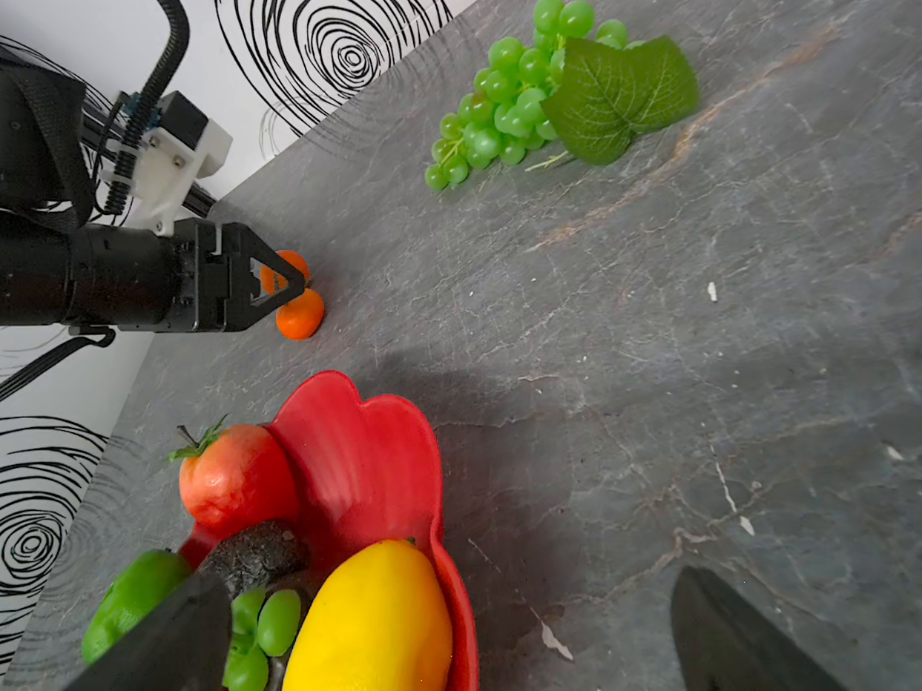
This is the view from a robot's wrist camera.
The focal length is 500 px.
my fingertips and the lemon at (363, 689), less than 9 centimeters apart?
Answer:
no
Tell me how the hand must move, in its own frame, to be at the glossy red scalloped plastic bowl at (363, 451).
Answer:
4.6 centimeters left, 10.8 centimeters down, 15.9 centimeters forward
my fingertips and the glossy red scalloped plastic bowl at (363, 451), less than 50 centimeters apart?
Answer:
yes
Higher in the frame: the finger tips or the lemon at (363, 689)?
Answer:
the finger tips
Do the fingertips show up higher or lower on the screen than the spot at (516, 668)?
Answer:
higher
